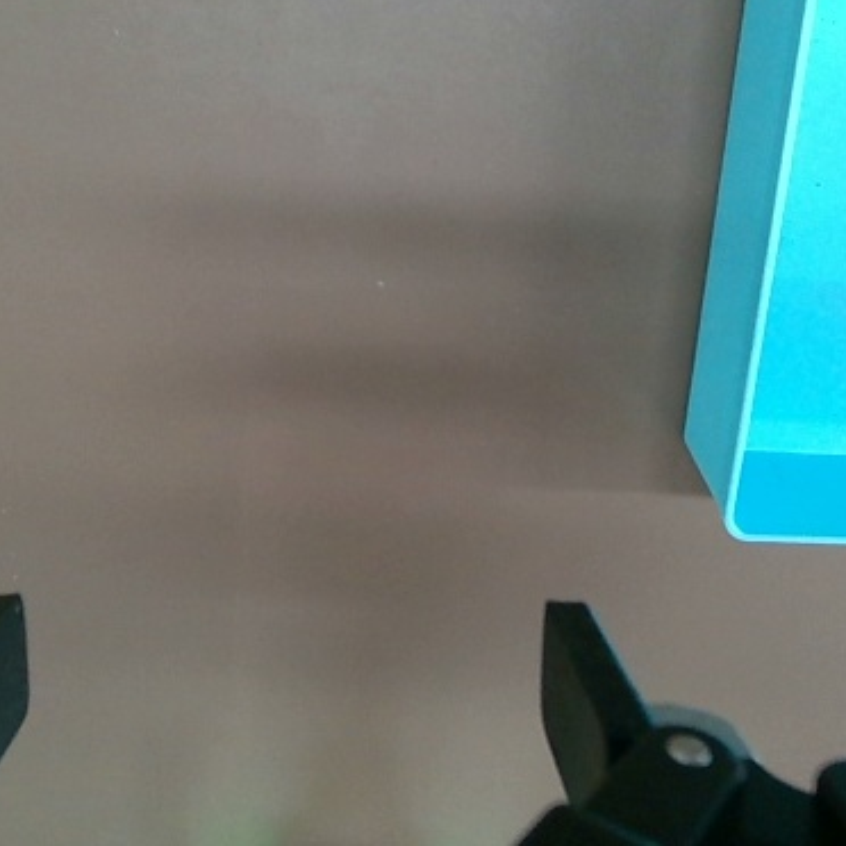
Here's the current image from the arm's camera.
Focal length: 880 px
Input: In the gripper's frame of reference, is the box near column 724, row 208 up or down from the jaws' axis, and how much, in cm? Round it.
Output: It's 7 cm up in the gripper's frame.
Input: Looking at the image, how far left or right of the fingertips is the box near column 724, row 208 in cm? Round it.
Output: Best guess: 23 cm to the right.
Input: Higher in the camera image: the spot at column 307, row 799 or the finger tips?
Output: The finger tips are higher in the camera image.
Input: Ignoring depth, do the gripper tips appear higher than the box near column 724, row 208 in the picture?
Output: No.
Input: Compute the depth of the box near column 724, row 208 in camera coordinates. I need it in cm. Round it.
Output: I'd say 52 cm.
